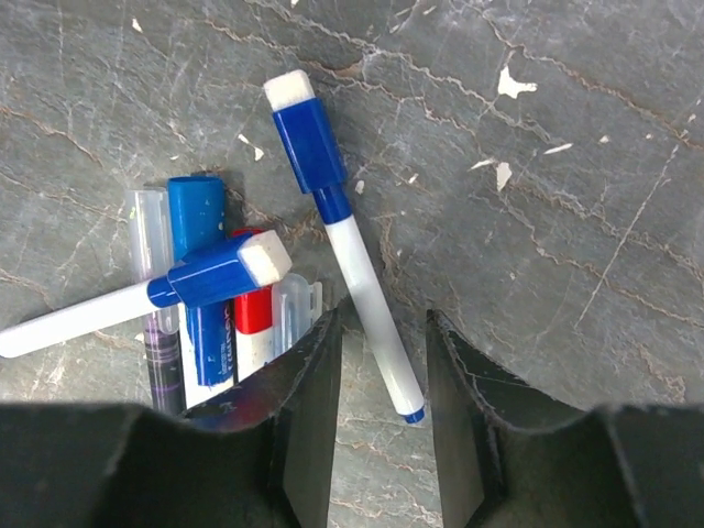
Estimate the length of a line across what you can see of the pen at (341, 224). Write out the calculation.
Actual size ≈ 11.3 cm
Opposite edges: (283, 74), (418, 421)
Size in the image = sqrt((418 - 283)^2 + (421 - 74)^2) = 372 px
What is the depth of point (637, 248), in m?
0.14
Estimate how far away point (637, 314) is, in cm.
15.1
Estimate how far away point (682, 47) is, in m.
0.13
